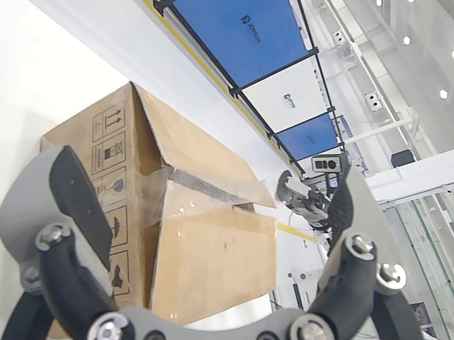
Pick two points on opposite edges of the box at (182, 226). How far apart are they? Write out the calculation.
Real span: about 26.2 cm
Endpoints: (116, 90), (223, 309)
Span in pixels = sqrt((223 - 116)^2 + (309 - 90)^2) = 244 px
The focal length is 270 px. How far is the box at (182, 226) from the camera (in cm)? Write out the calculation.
Distance from the camera = focal length * real span / span in pixels = 270 * 26.2 / 244 = 29.0 cm
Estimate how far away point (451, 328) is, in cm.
503.0
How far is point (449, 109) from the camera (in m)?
5.16
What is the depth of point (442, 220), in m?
5.60
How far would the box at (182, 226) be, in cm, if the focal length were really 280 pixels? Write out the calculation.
Distance from the camera = focal length * real span / span in pixels = 280 * 26.2 / 244 = 30.1 cm
